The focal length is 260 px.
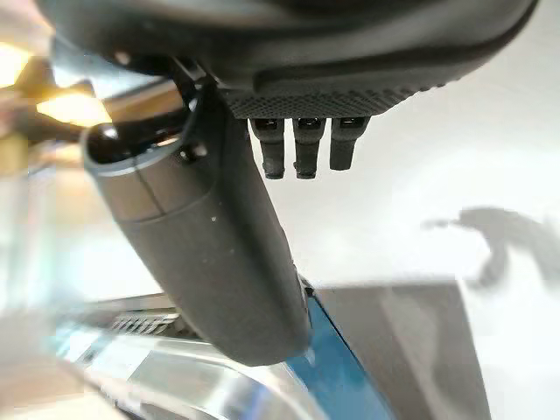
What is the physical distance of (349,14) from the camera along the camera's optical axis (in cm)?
4.5

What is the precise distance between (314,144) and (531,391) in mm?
282

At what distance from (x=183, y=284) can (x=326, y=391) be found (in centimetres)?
15.8

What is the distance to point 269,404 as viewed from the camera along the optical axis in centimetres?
15.2

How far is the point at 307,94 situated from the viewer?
6.6 centimetres

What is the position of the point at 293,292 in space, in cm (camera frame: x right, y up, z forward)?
(0.5, -2.5, 8.8)

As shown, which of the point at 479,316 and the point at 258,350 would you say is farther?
the point at 479,316

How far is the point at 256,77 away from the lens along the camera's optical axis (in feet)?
0.188

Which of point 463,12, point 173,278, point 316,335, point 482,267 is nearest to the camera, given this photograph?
point 463,12

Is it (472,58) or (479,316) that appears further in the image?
(479,316)

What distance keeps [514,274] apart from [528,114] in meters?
0.145

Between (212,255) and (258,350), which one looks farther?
(258,350)

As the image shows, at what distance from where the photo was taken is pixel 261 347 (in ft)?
0.283

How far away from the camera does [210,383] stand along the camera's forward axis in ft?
0.515

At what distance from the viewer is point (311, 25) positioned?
47mm

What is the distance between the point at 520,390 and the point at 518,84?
275 mm

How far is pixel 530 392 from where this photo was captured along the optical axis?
0.218m

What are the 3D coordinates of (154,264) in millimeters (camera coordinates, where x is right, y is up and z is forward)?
(-31, -12, 67)

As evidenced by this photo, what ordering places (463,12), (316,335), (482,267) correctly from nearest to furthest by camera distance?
(463,12) < (316,335) < (482,267)

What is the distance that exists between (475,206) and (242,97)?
274mm

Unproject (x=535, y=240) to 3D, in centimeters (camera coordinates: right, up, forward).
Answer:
(22.5, -1.9, 22.6)

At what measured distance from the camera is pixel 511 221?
0.236 metres
